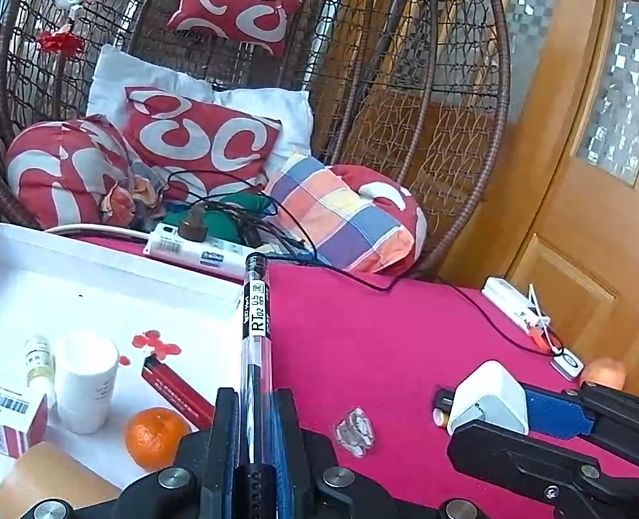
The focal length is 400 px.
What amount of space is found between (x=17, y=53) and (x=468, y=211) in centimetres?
86.6

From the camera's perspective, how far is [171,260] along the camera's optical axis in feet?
1.388

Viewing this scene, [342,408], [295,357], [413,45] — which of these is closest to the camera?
[342,408]

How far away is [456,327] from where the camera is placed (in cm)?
58.1

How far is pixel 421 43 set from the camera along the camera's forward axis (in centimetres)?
90.4

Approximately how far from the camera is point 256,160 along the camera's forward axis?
35.61 inches

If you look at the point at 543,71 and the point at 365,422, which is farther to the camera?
the point at 543,71

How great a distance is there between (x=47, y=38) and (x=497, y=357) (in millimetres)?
846

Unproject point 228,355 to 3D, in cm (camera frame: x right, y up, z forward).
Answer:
(-7.7, -8.1, 32.8)

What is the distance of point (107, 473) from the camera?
0.179m

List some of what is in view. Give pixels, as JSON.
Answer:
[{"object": "clear black-ink pen", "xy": [253, 375]}]

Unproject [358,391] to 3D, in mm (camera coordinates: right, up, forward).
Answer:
(38, -121, 359)

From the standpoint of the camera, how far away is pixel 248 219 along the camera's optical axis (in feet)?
2.375

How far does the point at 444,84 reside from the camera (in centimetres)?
85.0

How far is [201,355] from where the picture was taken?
0.312 m

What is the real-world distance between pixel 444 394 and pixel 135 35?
0.988m

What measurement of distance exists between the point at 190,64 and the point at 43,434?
1005mm

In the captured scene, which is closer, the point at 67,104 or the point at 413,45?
the point at 67,104
